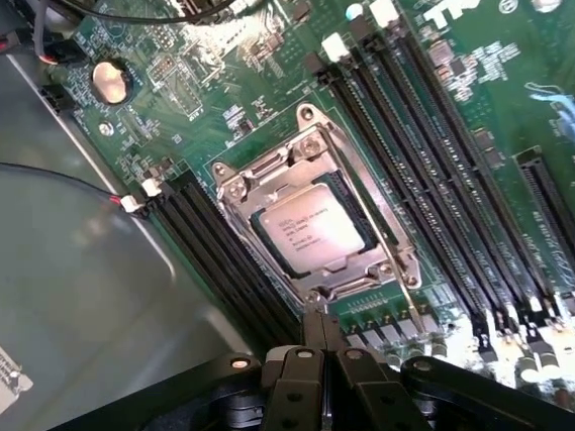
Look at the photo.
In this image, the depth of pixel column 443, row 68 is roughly 6 in.
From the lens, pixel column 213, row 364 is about 4 in away.
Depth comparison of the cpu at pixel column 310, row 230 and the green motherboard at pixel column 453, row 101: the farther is the cpu.
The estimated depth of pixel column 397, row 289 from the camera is 8 in.
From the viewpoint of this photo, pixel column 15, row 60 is 8 in away.
